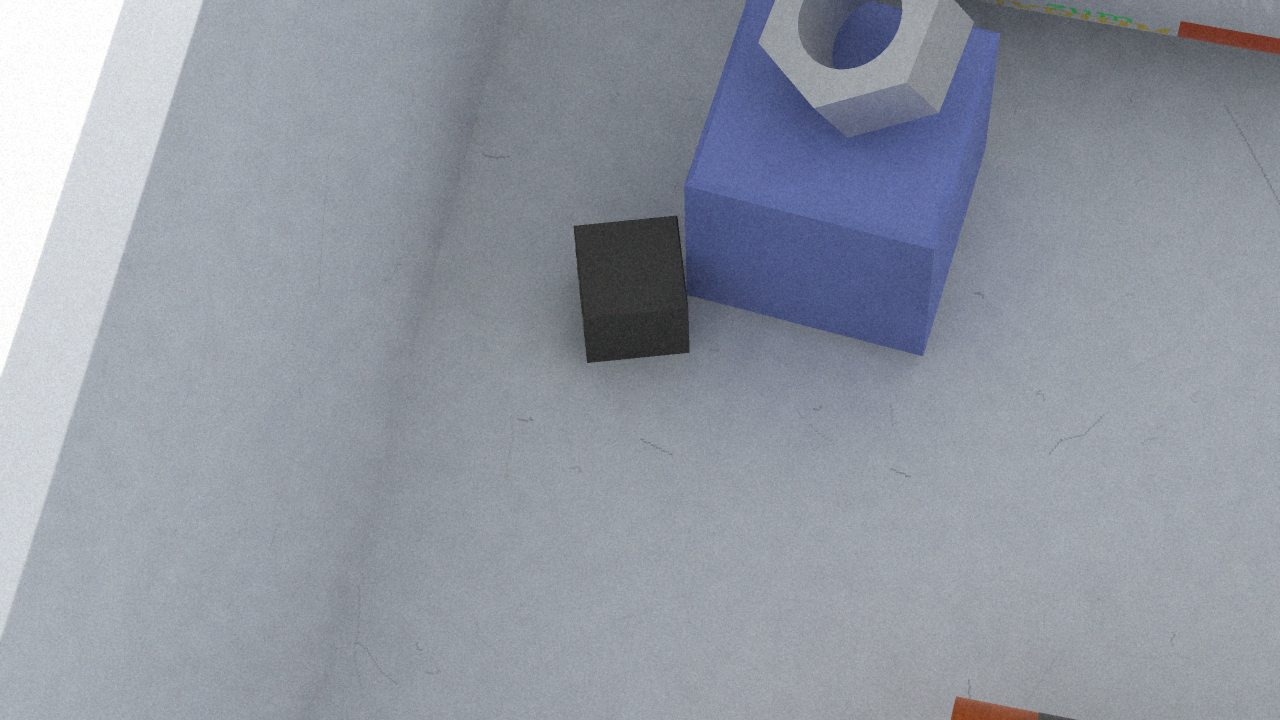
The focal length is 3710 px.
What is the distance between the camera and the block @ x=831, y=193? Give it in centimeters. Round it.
Approximately 70 centimeters.

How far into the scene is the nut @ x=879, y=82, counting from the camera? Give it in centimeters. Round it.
Approximately 68 centimeters.

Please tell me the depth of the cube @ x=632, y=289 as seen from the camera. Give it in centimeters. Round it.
Approximately 72 centimeters.

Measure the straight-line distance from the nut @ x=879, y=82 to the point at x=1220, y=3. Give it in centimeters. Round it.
Approximately 8 centimeters.

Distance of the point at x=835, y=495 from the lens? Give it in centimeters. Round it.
Approximately 72 centimeters.

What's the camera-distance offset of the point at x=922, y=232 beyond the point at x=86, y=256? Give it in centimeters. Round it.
Approximately 19 centimeters.

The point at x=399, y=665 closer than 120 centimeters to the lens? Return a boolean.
True

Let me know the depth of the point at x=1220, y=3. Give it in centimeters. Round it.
Approximately 72 centimeters.

